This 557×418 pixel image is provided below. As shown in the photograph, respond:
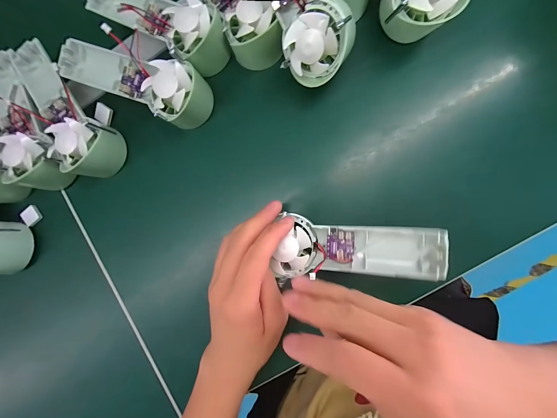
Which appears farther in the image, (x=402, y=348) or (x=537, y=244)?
(x=537, y=244)

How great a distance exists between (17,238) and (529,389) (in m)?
0.47

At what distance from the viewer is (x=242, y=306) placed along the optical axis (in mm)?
180

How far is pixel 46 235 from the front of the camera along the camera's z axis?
30.6 cm

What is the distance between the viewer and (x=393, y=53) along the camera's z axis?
27.6cm

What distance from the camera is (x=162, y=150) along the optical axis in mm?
291

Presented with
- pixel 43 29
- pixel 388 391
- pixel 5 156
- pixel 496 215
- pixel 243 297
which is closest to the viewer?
pixel 388 391

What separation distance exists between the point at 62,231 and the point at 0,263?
0.07m

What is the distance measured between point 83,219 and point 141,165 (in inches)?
3.84

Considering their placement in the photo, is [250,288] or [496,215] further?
[496,215]

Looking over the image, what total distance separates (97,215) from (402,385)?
34.0 cm

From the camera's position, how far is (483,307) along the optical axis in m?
0.34

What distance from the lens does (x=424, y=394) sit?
116 millimetres

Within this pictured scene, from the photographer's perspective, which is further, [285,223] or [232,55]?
[232,55]

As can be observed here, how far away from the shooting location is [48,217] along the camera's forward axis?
305 millimetres

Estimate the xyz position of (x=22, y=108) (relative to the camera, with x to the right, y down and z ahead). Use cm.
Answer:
(-27.5, -10.7, 25.4)

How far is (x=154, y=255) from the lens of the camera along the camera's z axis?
345 millimetres

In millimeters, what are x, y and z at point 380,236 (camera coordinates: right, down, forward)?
(99, 27, 232)

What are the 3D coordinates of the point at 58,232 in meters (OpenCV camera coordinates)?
(-0.297, 0.032, 0.320)

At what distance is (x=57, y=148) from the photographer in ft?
0.80

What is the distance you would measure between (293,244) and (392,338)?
10.3 centimetres

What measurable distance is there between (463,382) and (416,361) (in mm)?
26

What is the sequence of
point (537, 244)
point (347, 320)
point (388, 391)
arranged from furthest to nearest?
1. point (537, 244)
2. point (347, 320)
3. point (388, 391)
